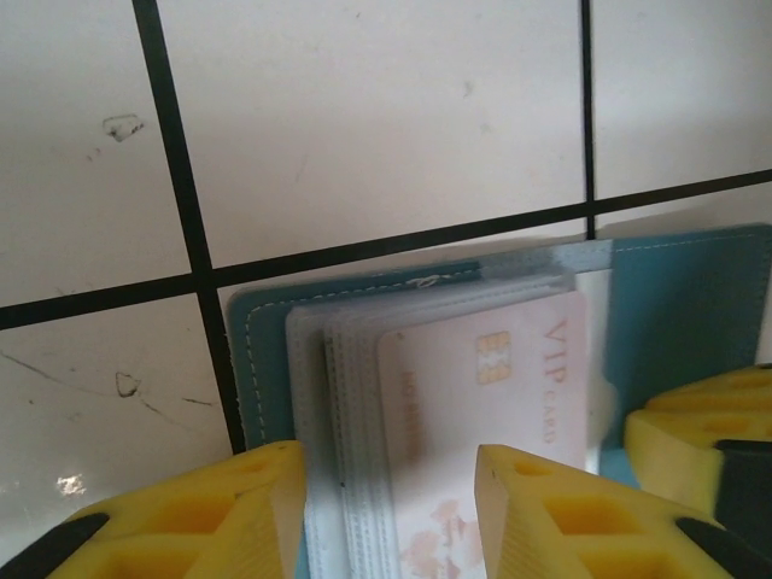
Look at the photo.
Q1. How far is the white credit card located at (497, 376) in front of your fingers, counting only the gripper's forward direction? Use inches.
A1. 0.9in

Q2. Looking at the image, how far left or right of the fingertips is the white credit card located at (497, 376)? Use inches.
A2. 1.0in to the right

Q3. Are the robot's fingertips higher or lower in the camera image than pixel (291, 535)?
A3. higher

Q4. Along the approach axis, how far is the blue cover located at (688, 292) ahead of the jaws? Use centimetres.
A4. 5.8cm

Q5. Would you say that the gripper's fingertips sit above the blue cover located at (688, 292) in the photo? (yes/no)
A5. no

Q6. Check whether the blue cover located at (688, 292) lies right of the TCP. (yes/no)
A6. yes

